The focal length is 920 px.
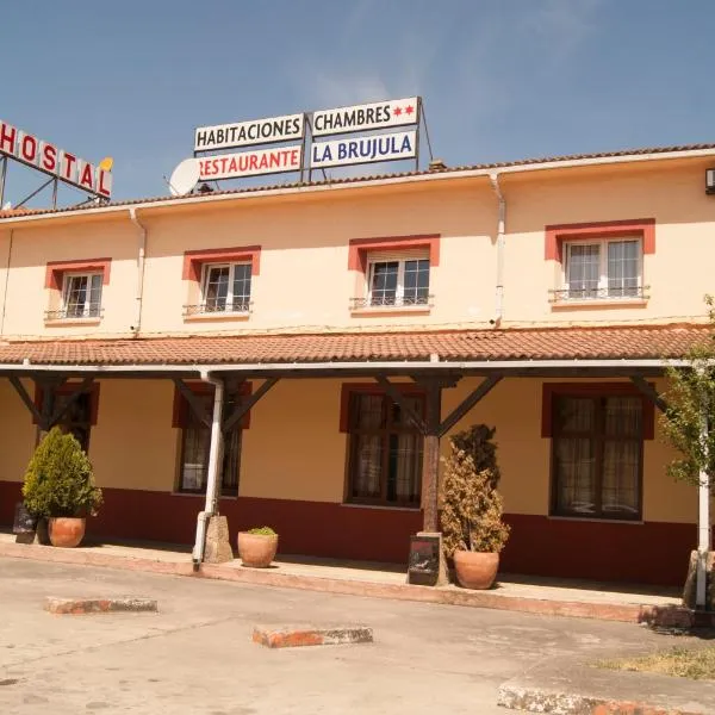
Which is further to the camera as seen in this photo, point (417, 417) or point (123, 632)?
point (417, 417)

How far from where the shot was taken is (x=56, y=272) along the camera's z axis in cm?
1678

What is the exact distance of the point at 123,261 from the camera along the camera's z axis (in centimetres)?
1608

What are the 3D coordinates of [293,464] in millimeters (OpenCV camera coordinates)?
(-989, 1654, 14234)

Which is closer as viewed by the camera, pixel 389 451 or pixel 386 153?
pixel 389 451

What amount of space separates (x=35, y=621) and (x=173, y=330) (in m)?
7.60

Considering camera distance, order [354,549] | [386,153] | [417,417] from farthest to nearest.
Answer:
[386,153], [354,549], [417,417]

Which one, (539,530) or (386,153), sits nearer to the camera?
(539,530)

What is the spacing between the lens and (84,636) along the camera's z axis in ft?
25.4

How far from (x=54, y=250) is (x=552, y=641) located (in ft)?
39.3

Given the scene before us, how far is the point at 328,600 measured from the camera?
1075 cm

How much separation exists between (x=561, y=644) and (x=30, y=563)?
782cm

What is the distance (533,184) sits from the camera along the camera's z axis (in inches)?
520

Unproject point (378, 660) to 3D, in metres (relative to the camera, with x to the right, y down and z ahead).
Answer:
(0.17, 2.43, 7.37)

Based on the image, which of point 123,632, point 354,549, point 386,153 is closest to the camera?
point 123,632

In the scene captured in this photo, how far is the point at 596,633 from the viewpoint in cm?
910

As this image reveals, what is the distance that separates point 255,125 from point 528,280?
762cm

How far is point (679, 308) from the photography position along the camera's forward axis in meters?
12.1

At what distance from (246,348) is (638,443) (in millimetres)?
5615

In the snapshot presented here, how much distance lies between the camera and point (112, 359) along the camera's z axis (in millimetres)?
13164

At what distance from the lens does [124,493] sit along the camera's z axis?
15.5 meters

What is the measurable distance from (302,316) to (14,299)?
20.1 ft

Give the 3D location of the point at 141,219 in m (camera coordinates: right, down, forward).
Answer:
(-3.75, -2.39, 15.91)
